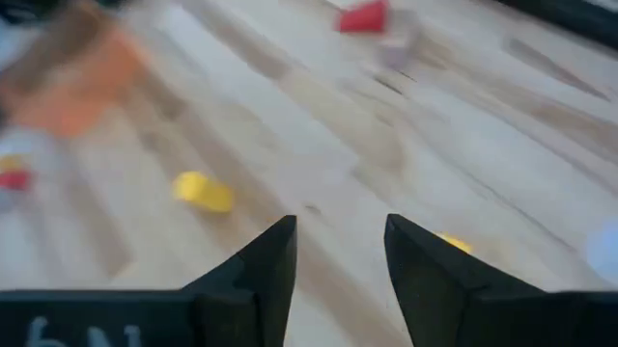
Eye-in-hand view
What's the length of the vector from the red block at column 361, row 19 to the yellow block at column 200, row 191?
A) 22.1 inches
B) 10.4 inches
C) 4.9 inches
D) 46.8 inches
B

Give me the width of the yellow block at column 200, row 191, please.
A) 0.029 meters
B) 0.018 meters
A

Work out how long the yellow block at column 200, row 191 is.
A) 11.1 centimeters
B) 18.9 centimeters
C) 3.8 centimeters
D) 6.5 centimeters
D

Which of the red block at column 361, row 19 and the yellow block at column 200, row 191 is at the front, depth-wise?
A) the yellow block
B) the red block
A

